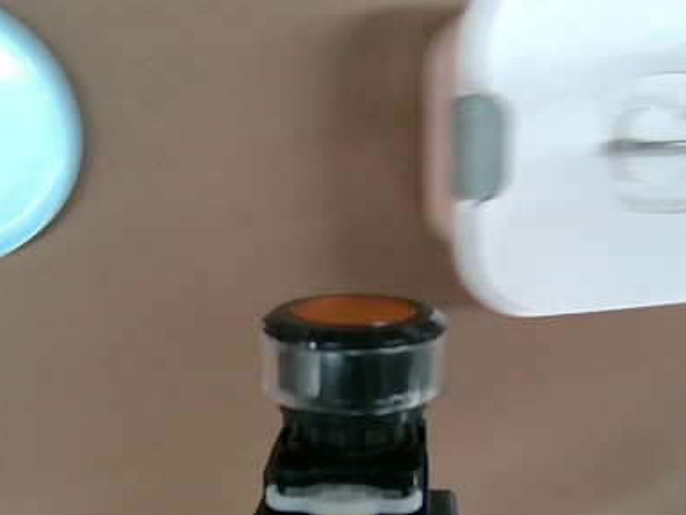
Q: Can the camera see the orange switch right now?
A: yes
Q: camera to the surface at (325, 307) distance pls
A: approx. 14.2 cm
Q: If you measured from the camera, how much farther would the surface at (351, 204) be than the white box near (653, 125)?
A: approx. 13.0 cm
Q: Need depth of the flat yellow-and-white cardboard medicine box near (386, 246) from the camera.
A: no flat yellow-and-white cardboard medicine box visible
